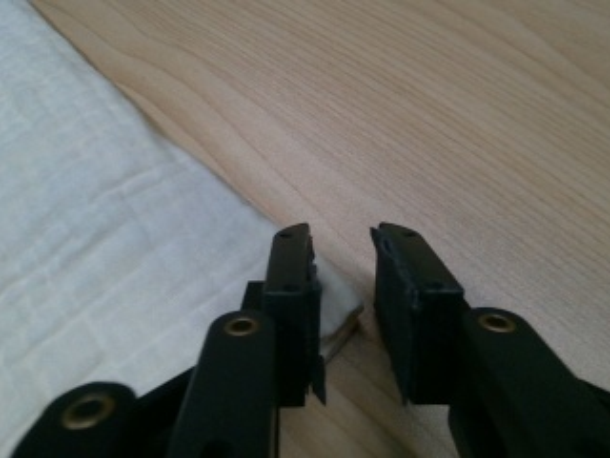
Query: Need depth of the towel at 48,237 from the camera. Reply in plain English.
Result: Along the camera's viewing axis, the towel at 48,237 is 13.0 cm out.
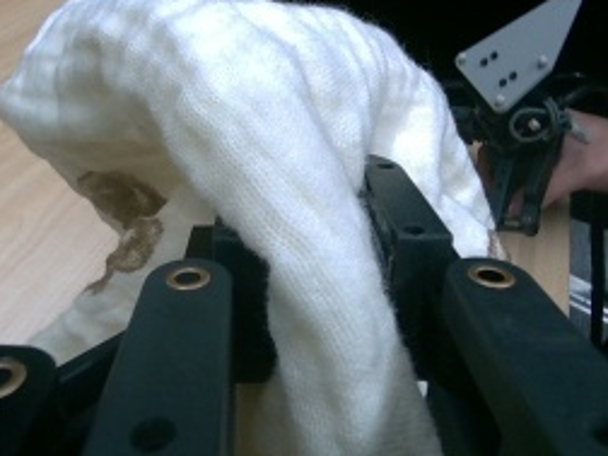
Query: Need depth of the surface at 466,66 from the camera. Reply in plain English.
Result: Along the camera's viewing axis, the surface at 466,66 is 40.1 cm out.
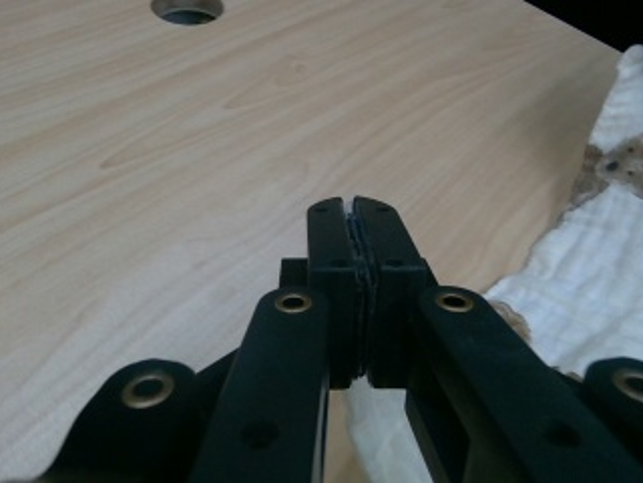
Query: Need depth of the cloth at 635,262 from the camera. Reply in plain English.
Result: Along the camera's viewing axis, the cloth at 635,262 is 19.8 cm out.
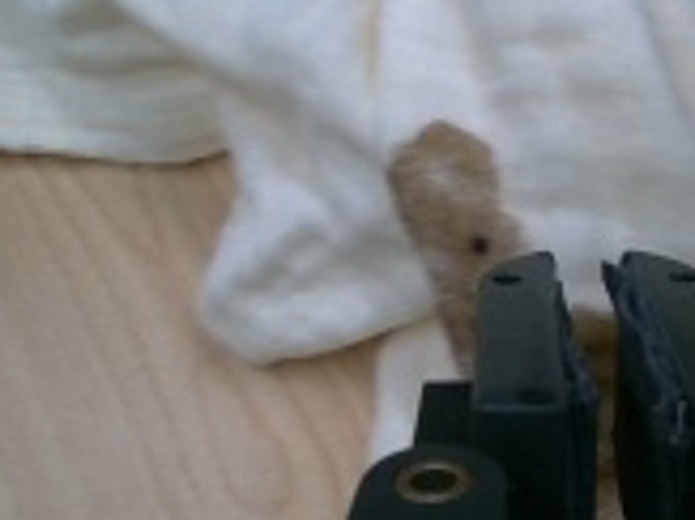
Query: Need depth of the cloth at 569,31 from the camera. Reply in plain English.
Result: Along the camera's viewing axis, the cloth at 569,31 is 11.2 cm out.
